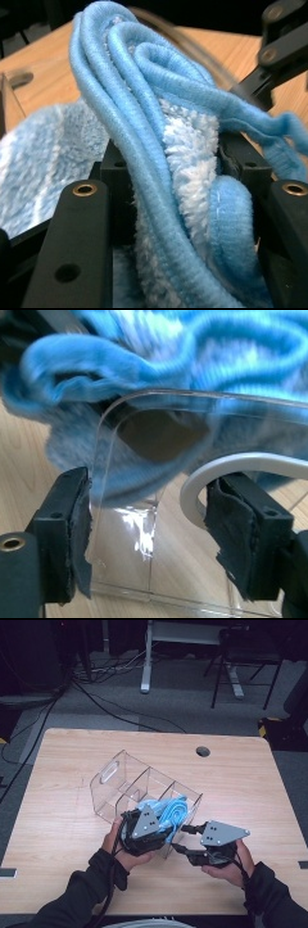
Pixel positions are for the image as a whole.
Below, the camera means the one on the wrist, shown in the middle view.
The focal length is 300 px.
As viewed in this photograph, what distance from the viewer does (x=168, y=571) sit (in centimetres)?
20.1

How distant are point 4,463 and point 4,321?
0.172m

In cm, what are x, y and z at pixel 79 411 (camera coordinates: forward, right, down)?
(10.8, -2.8, -1.9)

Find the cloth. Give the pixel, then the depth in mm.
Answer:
[218, 350], 96 mm

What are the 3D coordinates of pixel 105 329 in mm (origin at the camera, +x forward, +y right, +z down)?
(92, -15, -42)

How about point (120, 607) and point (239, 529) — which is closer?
point (239, 529)

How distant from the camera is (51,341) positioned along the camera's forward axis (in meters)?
0.082

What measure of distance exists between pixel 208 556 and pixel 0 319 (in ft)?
0.631

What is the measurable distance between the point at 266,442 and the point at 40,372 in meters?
0.069

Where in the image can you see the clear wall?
(163,474)

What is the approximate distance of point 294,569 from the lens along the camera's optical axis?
7.1cm

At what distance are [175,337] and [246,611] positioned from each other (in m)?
0.177

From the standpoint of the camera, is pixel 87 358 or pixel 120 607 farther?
pixel 120 607

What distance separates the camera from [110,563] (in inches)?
7.66

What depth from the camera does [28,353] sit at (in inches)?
3.27

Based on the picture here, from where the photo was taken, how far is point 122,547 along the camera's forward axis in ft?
0.674

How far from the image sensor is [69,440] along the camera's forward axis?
114mm

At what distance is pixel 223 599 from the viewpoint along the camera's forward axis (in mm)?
198

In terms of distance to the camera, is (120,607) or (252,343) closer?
(252,343)
